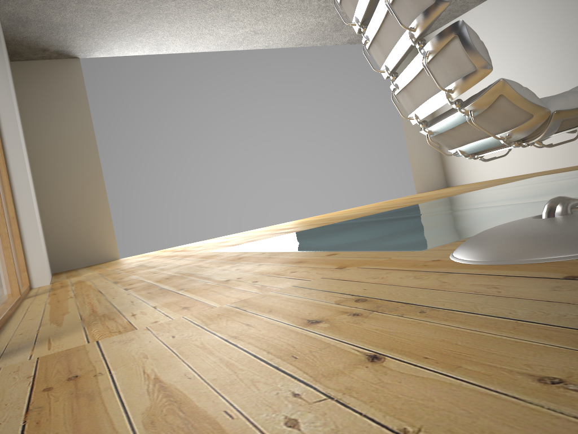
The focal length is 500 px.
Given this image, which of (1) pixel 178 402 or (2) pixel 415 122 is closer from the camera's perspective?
(1) pixel 178 402

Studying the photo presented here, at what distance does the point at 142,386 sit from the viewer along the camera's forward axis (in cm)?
76

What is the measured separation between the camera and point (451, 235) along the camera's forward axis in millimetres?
1817

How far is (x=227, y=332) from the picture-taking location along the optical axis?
998 millimetres

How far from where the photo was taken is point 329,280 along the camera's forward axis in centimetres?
138

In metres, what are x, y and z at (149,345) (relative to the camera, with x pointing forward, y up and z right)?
(1.02, -0.29, -0.28)

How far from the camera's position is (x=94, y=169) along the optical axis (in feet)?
19.5

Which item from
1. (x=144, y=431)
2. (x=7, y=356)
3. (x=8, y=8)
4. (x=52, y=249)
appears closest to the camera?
(x=144, y=431)

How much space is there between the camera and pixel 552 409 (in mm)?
443

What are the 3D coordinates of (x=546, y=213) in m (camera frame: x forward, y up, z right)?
(1.27, -0.03, 0.65)

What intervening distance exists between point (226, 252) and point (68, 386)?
2.47 meters

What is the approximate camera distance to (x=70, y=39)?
5.41m

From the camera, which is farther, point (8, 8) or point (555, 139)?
point (555, 139)

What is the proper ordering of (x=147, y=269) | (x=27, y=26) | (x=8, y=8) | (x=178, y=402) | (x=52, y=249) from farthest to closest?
(x=52, y=249), (x=27, y=26), (x=8, y=8), (x=147, y=269), (x=178, y=402)

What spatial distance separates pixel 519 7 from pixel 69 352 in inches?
275

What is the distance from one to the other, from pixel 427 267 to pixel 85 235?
210 inches

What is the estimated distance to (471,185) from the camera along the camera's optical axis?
6.96m

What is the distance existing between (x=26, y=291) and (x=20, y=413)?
2.82m

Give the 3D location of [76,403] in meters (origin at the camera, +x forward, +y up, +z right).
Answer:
(0.74, -0.30, -0.31)

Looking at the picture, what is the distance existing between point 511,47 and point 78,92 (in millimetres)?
5572

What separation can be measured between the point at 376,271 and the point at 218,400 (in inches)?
31.7

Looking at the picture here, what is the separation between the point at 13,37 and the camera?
506 centimetres

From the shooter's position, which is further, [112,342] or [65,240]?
[65,240]
